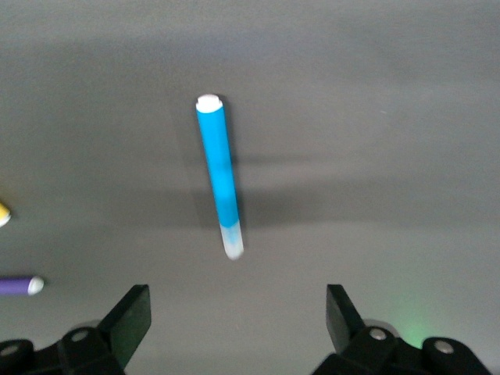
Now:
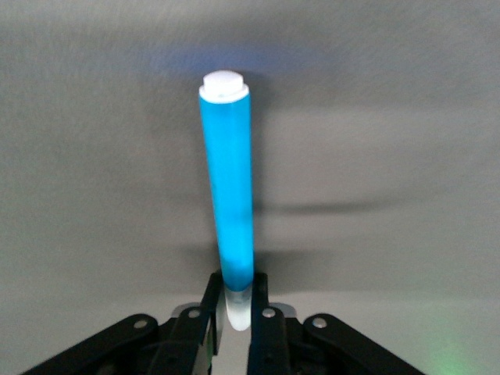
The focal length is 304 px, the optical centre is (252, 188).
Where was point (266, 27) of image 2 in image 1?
[232, 69]
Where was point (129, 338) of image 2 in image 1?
on the gripper
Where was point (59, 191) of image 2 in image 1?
[111, 161]
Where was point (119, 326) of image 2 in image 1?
on the gripper
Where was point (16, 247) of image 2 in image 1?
[80, 199]
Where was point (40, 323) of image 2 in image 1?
[89, 257]
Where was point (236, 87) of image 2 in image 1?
[215, 103]
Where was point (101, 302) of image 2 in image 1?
[132, 241]
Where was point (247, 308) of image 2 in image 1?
[229, 242]
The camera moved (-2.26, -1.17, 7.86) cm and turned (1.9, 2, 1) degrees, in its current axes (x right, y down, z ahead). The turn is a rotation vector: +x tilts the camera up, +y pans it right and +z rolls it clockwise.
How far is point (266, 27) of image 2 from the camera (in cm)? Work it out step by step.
Match in image 1: (232, 69)
Lens distortion: small
With the camera's turn undone = (232, 69) rotated by (-1.9, -2, -1) degrees = (220, 81)
Parallax in y = 81 - 27 = 54 px
Pixels from centre = 81 - 188 = -107 px
Depth = (focal length × move down - pixels from centre × move ahead) / parallax = (304 × (-1.17) - (-107) × 7.86) / 54 = (-355.68 - (-841.02)) / 54 = 485.34 / 54 = 9.0 cm
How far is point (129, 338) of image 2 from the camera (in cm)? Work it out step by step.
Match in image 1: it moves with the camera, so can't triangulate
Estimated depth ≈ 10.4 cm
